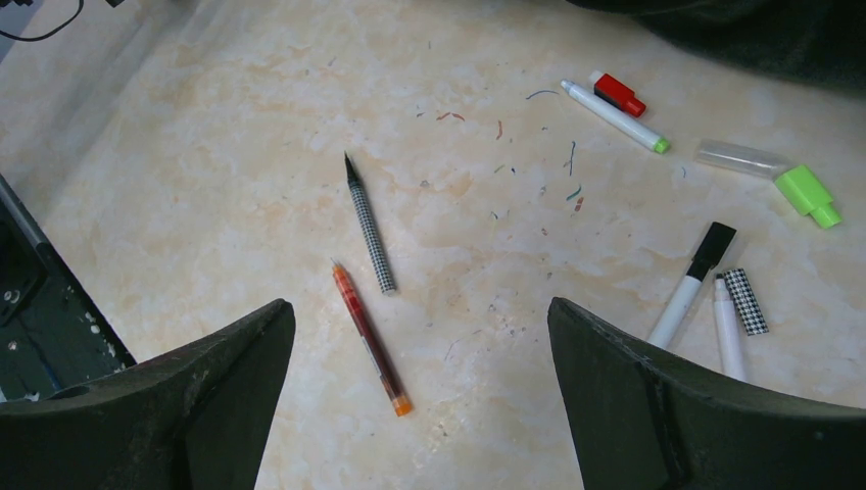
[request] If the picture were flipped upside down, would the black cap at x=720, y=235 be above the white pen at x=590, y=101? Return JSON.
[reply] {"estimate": "yes"}
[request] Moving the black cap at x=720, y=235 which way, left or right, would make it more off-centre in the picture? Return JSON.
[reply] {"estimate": "right"}
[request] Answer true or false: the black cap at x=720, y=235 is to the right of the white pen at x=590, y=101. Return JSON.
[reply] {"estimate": "true"}
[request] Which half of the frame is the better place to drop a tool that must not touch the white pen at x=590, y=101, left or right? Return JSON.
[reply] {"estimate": "left"}
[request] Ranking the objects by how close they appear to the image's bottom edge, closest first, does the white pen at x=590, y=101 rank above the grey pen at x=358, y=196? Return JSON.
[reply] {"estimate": "no"}
